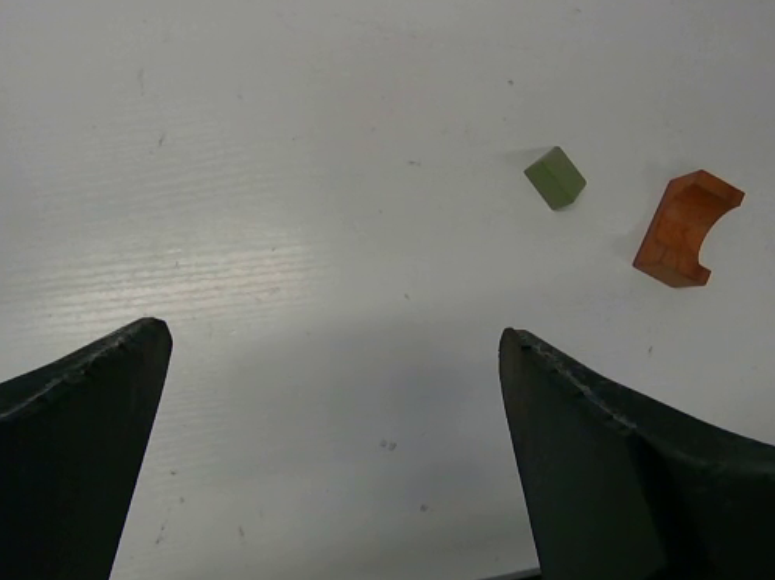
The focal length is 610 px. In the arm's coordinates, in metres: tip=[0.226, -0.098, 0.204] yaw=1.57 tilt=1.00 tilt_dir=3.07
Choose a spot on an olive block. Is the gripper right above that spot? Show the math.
Olive block: at (553, 174)
Going straight down, the gripper lands at: (304, 340)
Gap right in the image: about 0.141 m
Gap up in the image: about 0.097 m
Image right, in the arm's axes = (cos(yaw), sin(yaw)) = (cos(1.57), sin(1.57)) = (0.001, 1.000)
Image up, in the arm's axes = (-sin(yaw), cos(yaw)) = (-1.000, 0.001)
Move = gap right * image right + gap up * image up = 0.141 * (0.001, 1.000) + 0.097 * (-1.000, 0.001) = (-0.097, 0.141) m
Target = tip + move = (0.226, -0.098) + (-0.097, 0.141) = (0.129, 0.043) m
Distance to move = sqrt((-0.097)^2 + 0.141^2) = 0.171 m
Lined up (within 0.02 m)? 0.171 >= 0.02, so no
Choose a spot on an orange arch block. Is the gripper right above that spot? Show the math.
Orange arch block: at (699, 198)
Going straight down, the gripper lands at: (304, 340)
Gap right in the image: about 0.224 m
Gap up in the image: about 0.083 m
Image right, in the arm's axes = (cos(yaw), sin(yaw)) = (cos(1.57), sin(1.57)) = (0.001, 1.000)
Image up, in the arm's axes = (-sin(yaw), cos(yaw)) = (-1.000, 0.001)
Move = gap right * image right + gap up * image up = 0.224 * (0.001, 1.000) + 0.083 * (-1.000, 0.001) = (-0.083, 0.224) m
Target = tip + move = (0.226, -0.098) + (-0.083, 0.224) = (0.143, 0.126) m
Distance to move = sqrt((-0.083)^2 + 0.224^2) = 0.239 m
Lined up (within 0.02 m)? 0.239 >= 0.02, so no
